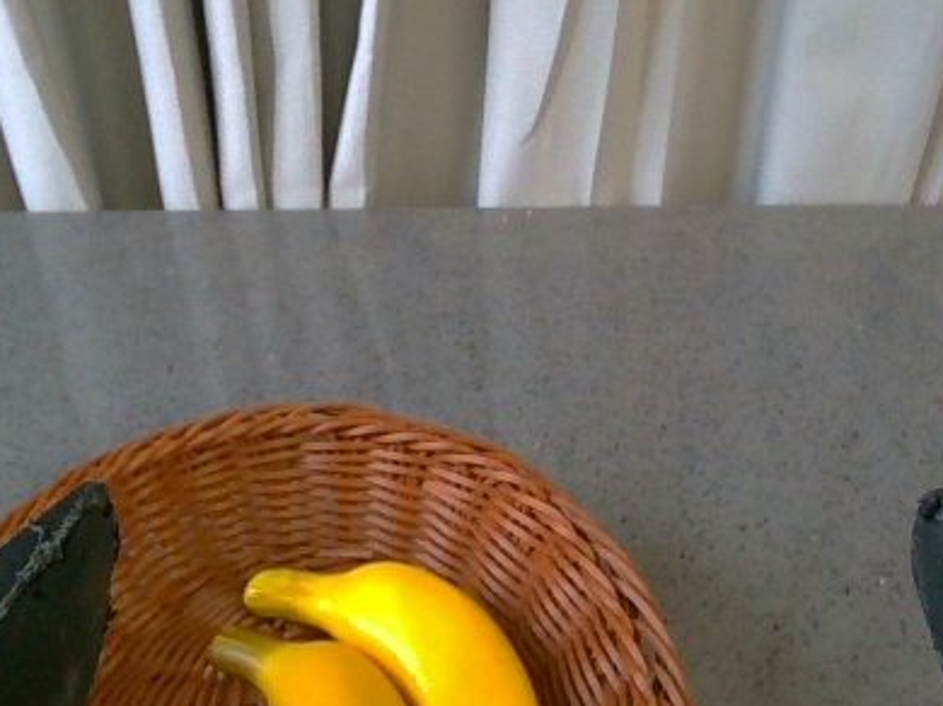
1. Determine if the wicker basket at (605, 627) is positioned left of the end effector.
nope
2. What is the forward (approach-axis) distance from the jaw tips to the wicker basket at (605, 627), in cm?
13.0
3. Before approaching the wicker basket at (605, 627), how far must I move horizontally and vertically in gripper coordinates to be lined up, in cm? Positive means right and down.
[4.4, 16.6]
